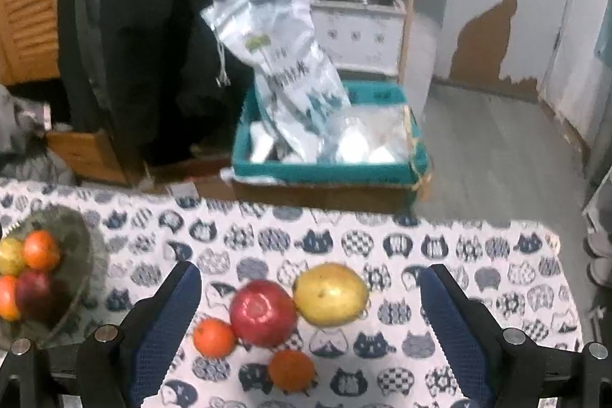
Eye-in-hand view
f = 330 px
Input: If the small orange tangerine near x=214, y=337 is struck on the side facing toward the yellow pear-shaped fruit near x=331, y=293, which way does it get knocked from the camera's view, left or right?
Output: Left.
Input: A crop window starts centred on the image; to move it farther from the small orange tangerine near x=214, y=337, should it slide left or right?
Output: Right.
